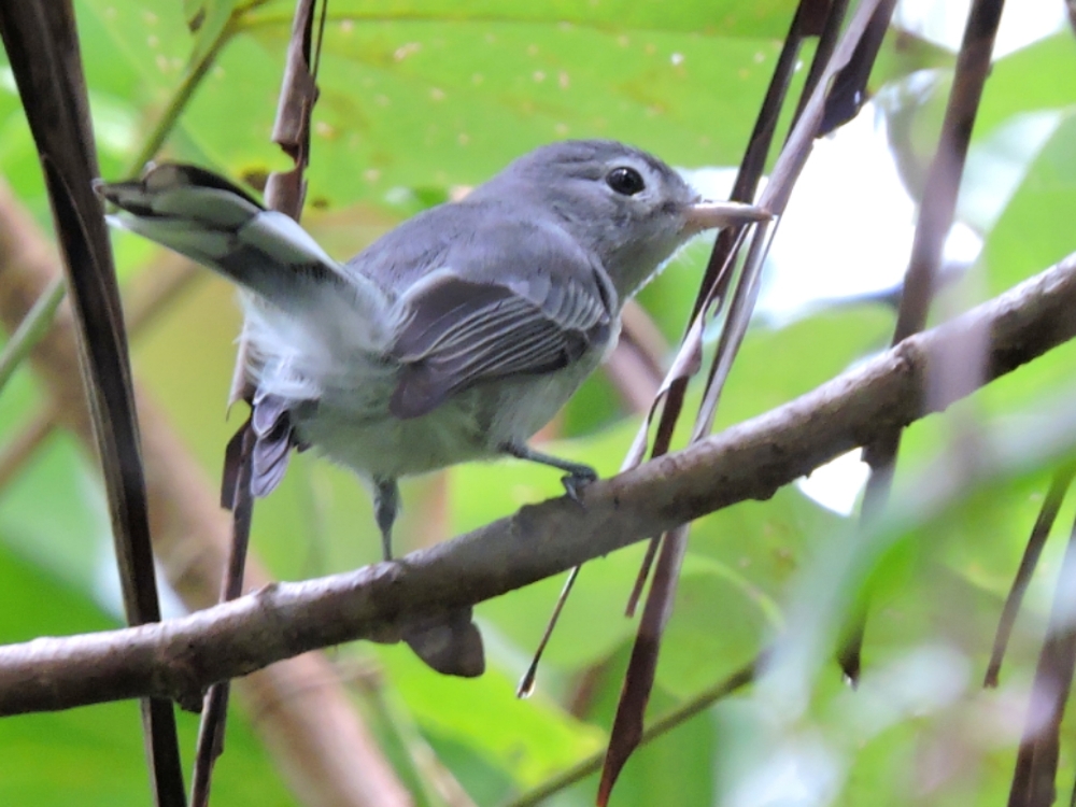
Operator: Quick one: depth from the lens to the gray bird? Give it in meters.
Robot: around 0.277 m
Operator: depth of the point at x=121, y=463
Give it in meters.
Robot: around 0.219 m
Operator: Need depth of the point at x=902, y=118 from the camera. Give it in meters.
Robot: around 0.257 m
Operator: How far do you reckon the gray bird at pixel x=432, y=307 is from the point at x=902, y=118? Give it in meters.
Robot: around 0.076 m
